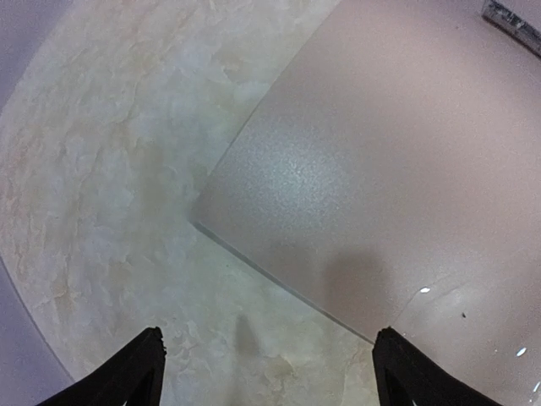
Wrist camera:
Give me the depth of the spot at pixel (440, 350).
145 millimetres.

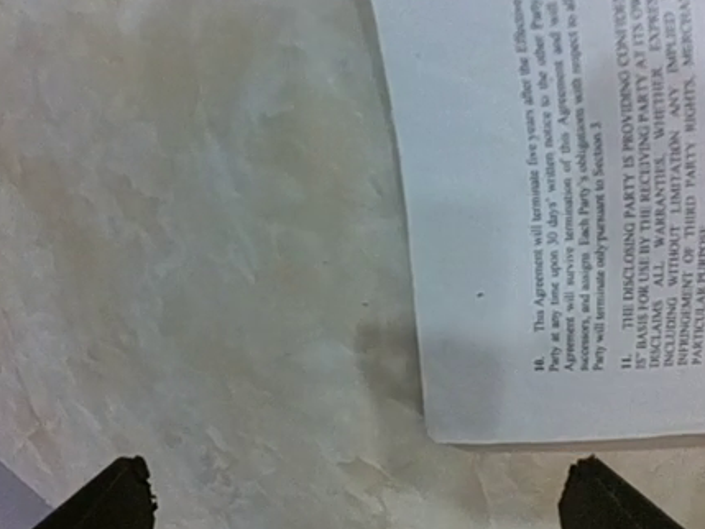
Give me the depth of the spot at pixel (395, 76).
138 millimetres.

